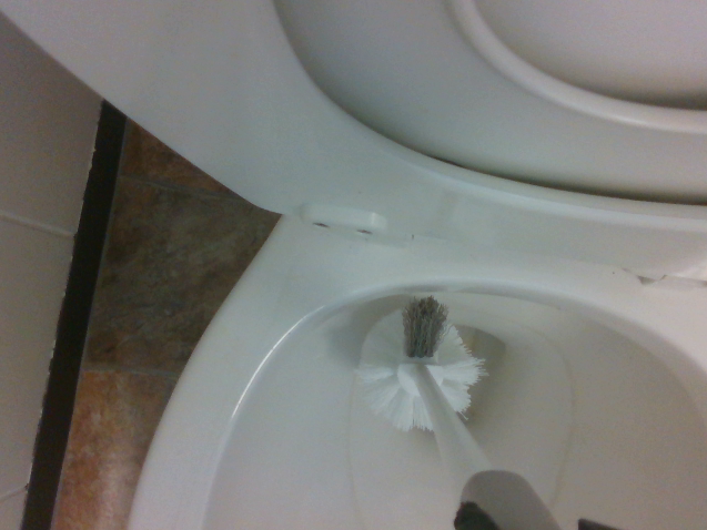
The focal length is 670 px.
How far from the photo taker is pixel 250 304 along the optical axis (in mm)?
348

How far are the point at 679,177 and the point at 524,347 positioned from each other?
0.329 metres

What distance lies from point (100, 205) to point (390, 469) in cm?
38.9

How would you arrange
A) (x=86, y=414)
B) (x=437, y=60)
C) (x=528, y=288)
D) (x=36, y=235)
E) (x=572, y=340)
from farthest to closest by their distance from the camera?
(x=86, y=414) → (x=36, y=235) → (x=572, y=340) → (x=528, y=288) → (x=437, y=60)

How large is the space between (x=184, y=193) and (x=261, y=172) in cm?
48.2

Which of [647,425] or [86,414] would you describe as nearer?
[647,425]

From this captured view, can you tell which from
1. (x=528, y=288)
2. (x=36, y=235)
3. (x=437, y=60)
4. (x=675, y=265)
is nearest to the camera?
(x=437, y=60)

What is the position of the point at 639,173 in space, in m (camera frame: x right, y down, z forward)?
(0.095, -0.030, 0.225)

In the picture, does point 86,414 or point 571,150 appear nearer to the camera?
point 571,150

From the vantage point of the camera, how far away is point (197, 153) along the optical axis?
246 millimetres

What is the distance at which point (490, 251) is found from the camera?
1.106ft

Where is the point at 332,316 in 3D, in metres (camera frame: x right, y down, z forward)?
(-0.011, 0.027, 0.355)

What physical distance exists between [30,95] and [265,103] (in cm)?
39.9

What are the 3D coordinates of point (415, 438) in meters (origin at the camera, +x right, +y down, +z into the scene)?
(0.050, 0.141, 0.549)

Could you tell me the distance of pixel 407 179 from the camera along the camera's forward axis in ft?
0.777

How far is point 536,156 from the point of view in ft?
0.732

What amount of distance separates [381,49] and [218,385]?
8.48 inches

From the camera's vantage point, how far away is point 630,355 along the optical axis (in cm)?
40.8

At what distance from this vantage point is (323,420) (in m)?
0.479

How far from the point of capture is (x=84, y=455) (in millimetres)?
691

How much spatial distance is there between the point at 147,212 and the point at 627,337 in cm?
50.0

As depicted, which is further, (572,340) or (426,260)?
(572,340)

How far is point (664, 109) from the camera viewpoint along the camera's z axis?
0.644 feet
